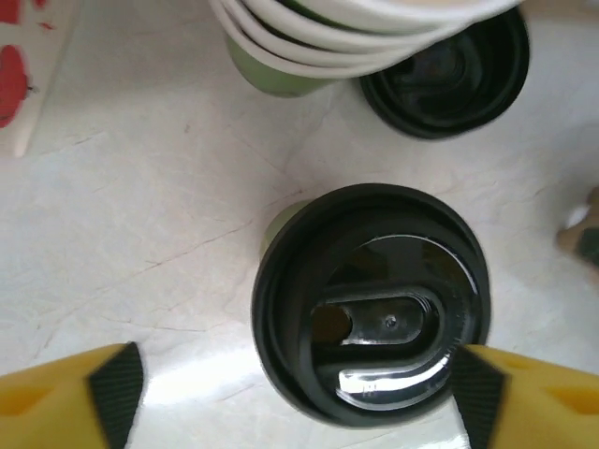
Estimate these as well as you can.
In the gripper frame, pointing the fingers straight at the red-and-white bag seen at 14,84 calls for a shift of 131 mm left and 57 mm up.
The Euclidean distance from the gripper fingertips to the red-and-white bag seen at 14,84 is 183 mm.
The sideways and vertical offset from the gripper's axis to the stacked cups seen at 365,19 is 14 mm right and 78 mm up.
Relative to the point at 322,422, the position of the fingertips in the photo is higher.
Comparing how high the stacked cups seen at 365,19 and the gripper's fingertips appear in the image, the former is higher.
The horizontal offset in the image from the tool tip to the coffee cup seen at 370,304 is 24 mm right.
